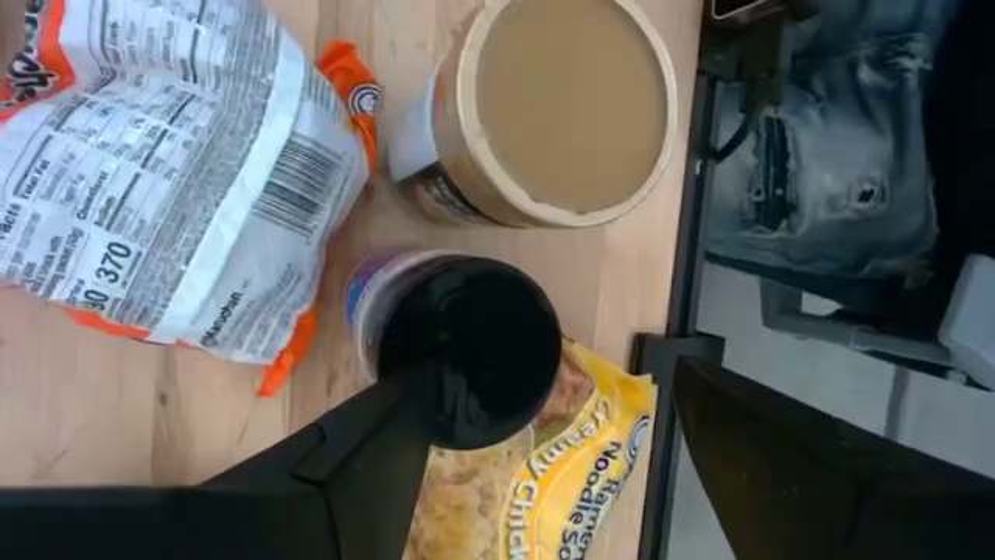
the depth move for the taller tan-lidded jar at 534,137 to reach the yellow noodle packet at 562,479, relative to the camera, is farther
To avoid the yellow noodle packet at 562,479, the gripper should sidestep left.
